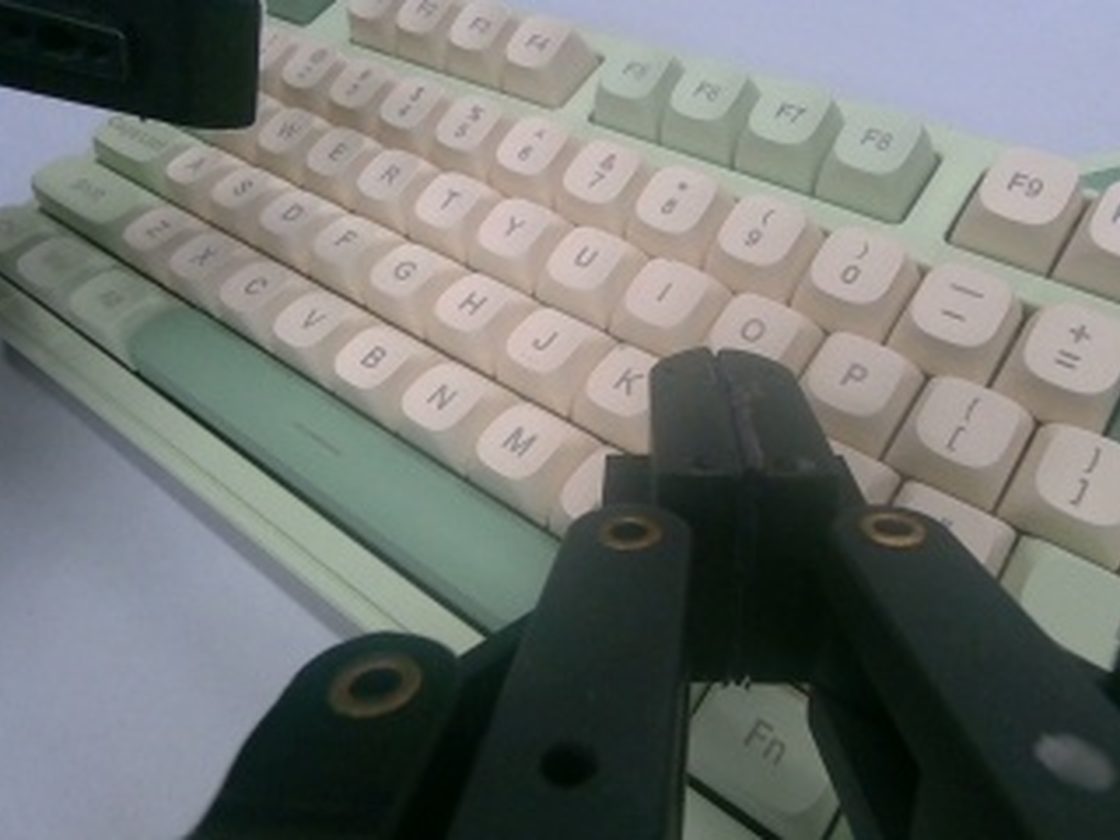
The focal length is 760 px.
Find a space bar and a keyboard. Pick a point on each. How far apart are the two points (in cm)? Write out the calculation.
Space bar: at (442, 533), depth ≈ 12.8 cm
Keyboard: at (358, 295), depth ≈ 15.9 cm
Difference in the image plane ≈ 5.3 cm
Depth difference = 15.9 − 12.8 = 3.1 cm
Distance = √(difference in the image plane² + depth difference²) = √(5.3² + 3.1²) = 6.1 cm
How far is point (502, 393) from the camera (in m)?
0.138
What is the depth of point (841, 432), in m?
0.124
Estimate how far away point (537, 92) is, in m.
0.178
